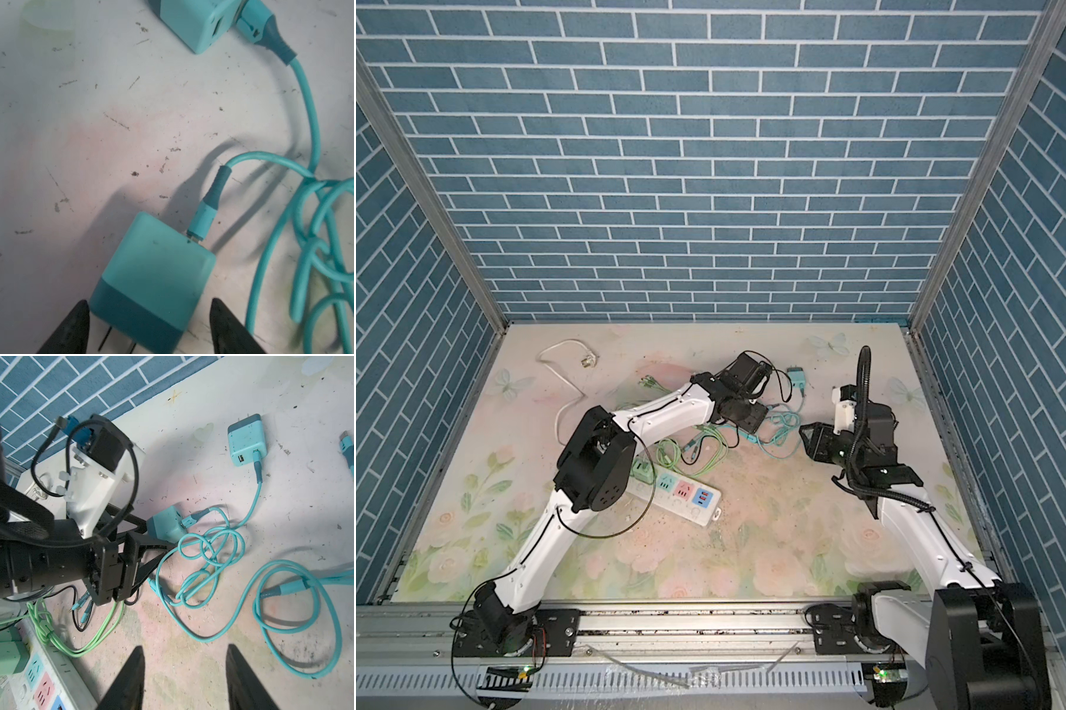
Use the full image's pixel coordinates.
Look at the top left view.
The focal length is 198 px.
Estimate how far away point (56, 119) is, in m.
0.118
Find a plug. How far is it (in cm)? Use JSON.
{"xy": [150, 276], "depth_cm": 8.5}
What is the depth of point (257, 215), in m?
0.110
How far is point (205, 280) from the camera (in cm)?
8.5
